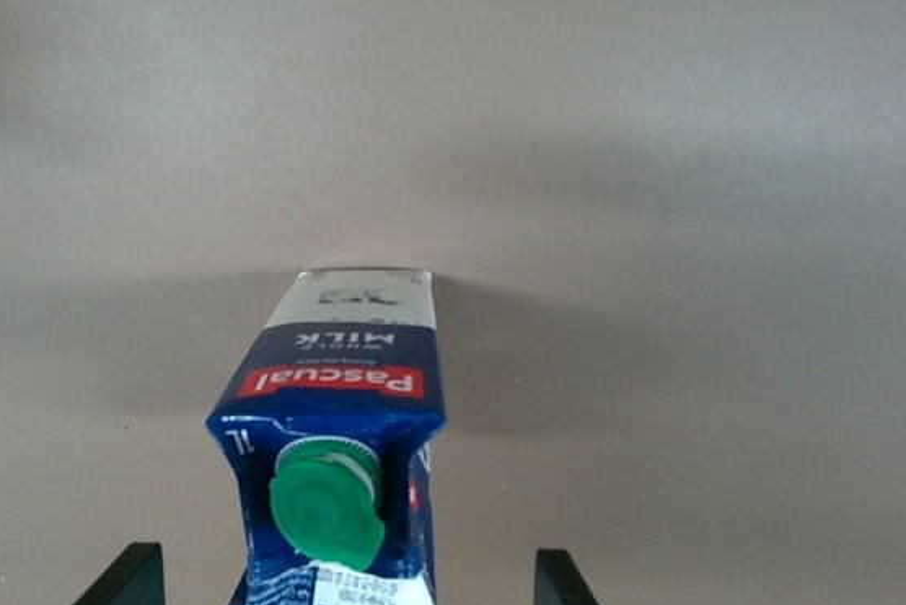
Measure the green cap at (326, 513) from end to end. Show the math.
Real span ~ 3.3 cm
Endpoints: (326, 437), (326, 560)
Apparent span = 560 - 437 = 123 px
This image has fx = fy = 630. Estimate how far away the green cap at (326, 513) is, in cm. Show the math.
Depth = focal length * real span / apparent span = 630 * 3.3 / 123 = 16.9 cm
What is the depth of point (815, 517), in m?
0.409
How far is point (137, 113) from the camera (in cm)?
33.0
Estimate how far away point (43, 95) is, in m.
0.327
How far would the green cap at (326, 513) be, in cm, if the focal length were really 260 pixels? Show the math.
Depth = focal length * real span / apparent span = 260 * 3.3 / 123 = 7.0 cm
